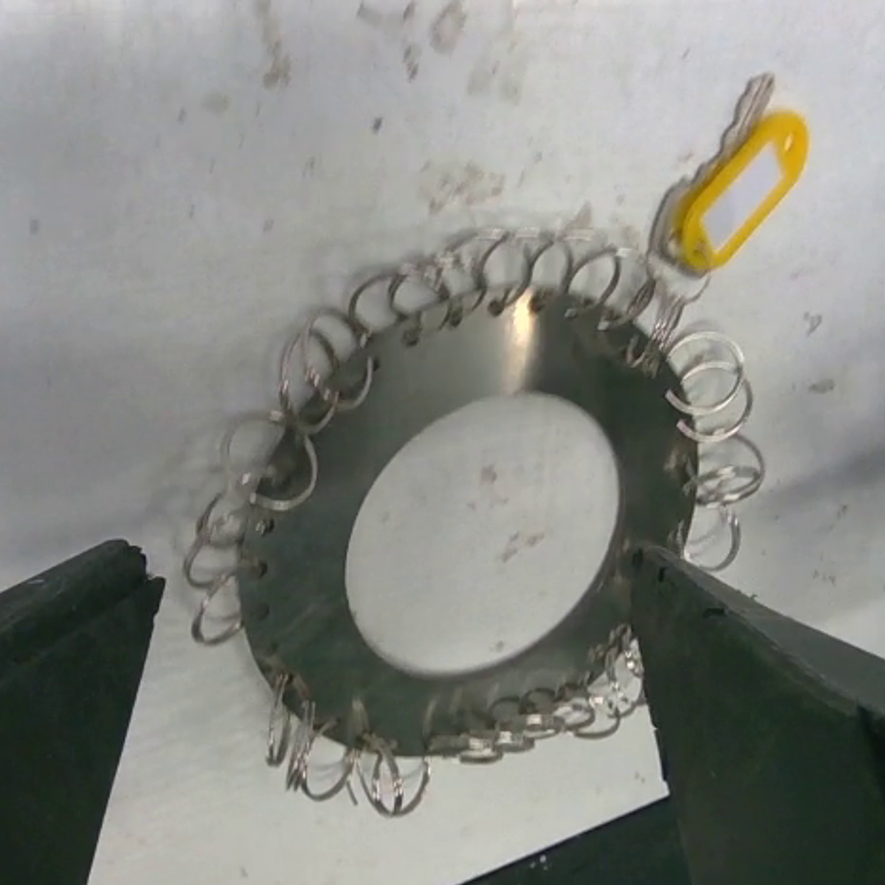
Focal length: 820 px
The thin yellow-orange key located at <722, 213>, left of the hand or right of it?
Right

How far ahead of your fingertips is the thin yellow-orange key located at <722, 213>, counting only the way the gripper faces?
Approximately 11.0 centimetres

